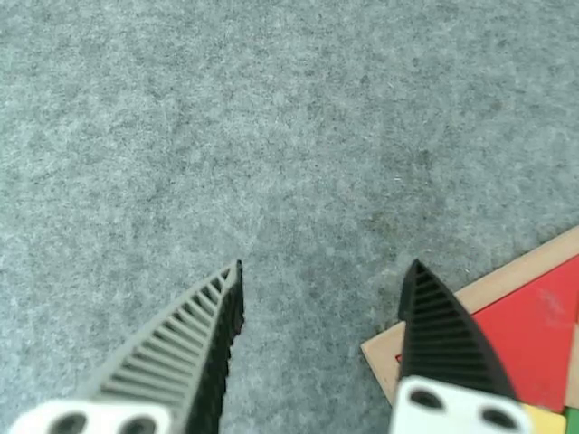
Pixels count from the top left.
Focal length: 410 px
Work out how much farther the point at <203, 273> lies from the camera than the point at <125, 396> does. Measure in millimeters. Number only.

109

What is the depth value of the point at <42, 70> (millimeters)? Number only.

209

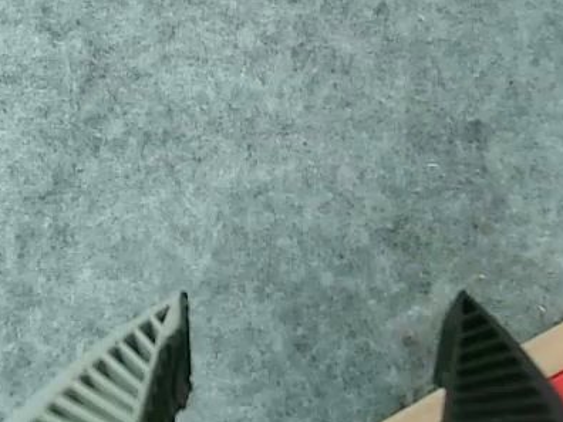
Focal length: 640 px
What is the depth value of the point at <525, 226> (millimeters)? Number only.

197

